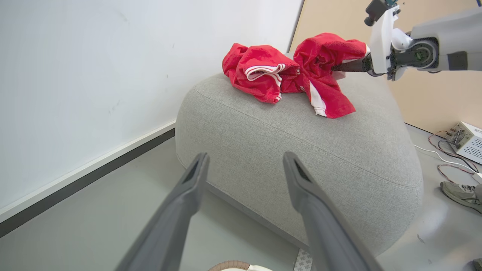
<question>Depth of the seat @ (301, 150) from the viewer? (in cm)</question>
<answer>approx. 33.8 centimetres</answer>
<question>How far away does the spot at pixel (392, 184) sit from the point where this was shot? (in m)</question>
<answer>approx. 0.301 metres</answer>
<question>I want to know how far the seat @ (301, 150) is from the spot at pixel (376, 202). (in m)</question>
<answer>approx. 0.151 metres</answer>
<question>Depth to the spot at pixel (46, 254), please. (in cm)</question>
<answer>approx. 37.2 centimetres</answer>
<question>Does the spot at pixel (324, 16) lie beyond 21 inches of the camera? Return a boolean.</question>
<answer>true</answer>
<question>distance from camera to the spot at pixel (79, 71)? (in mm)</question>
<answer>approx. 391 millimetres</answer>
